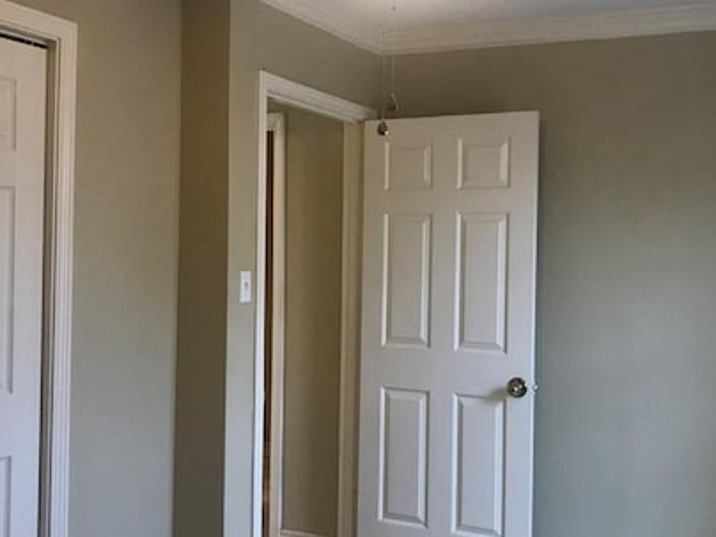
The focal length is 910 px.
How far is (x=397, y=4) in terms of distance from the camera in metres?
3.54

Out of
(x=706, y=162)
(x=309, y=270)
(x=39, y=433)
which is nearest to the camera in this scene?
(x=39, y=433)

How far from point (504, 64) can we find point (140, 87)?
1.58 m

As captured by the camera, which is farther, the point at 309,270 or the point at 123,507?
the point at 309,270

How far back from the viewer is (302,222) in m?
4.27

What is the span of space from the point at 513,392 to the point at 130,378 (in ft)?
4.89

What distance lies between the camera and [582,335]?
3.65m

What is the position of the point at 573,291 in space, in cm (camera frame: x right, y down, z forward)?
(88, 9, 367)

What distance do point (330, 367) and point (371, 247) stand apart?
0.66 m

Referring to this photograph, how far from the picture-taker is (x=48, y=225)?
107 inches

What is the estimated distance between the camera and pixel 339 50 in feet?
12.4

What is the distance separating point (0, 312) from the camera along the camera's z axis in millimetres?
2621

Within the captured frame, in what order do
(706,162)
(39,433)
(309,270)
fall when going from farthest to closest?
(309,270) → (706,162) → (39,433)

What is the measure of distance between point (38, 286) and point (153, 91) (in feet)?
2.56

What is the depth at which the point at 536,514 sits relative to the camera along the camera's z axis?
12.4ft

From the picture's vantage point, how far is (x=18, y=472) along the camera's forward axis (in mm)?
2683

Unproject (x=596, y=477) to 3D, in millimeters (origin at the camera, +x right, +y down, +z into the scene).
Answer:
(969, 850, 3639)

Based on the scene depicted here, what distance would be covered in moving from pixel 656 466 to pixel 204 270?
191 centimetres

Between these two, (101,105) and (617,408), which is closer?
(101,105)

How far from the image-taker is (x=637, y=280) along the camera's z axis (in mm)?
3544

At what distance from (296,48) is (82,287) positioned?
1.27m

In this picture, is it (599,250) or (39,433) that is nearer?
(39,433)

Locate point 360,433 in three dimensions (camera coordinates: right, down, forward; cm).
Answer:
(1, 72, 395)
